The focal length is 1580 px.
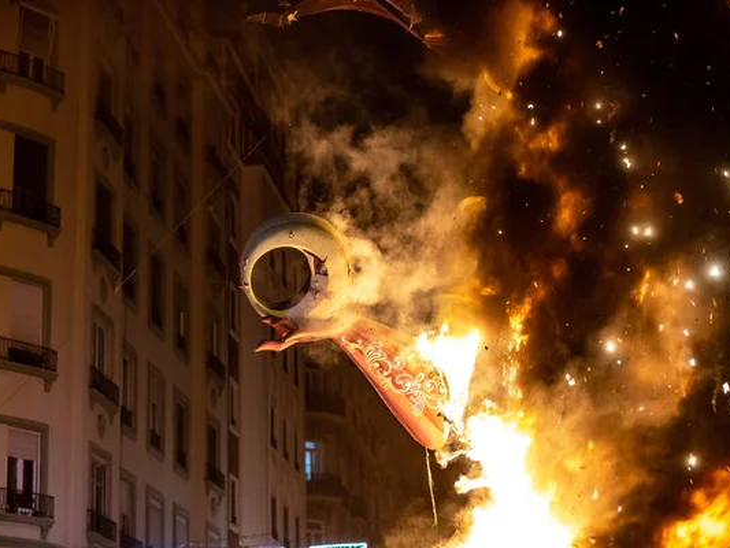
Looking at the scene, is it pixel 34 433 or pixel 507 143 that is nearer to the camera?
pixel 507 143

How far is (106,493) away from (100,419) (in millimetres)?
1314

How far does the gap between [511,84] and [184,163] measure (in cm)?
1622

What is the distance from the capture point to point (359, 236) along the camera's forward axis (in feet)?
73.2

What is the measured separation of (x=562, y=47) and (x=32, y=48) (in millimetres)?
12350

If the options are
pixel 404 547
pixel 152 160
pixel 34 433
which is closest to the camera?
pixel 34 433

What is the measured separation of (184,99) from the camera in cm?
3477

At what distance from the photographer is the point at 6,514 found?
24.6 m

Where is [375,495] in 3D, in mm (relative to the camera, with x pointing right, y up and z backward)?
(353, -7122, -50843)

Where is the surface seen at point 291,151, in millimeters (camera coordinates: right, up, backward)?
(-1988, 3294, -42446)

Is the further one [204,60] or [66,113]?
[204,60]

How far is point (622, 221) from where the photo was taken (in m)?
17.8

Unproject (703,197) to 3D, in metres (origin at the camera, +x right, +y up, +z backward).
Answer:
(3.74, 0.84, -17.42)

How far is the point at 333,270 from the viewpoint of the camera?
62.3 ft

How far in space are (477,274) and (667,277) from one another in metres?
2.57

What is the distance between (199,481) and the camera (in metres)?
33.0

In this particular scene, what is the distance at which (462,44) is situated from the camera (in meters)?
19.6

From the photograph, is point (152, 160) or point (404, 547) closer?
point (152, 160)

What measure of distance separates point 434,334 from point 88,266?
9.83 meters

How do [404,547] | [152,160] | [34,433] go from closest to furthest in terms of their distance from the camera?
[34,433], [152,160], [404,547]

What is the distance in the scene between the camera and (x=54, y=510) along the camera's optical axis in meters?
25.5

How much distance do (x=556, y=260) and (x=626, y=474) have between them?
8.46 ft

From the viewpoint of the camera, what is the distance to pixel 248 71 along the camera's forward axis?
3857 centimetres
